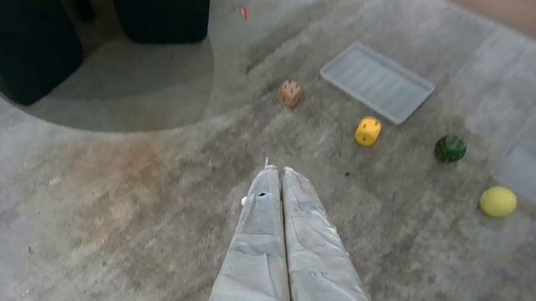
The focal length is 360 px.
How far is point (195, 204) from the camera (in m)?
0.799
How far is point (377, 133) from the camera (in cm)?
83.7
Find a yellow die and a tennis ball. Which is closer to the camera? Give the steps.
Yellow die: at (370, 125), depth ~ 84.0 cm
Tennis ball: at (498, 199), depth ~ 74.4 cm
Depths: 74.4 < 84.0
Closer to the camera: tennis ball
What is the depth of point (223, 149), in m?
0.873
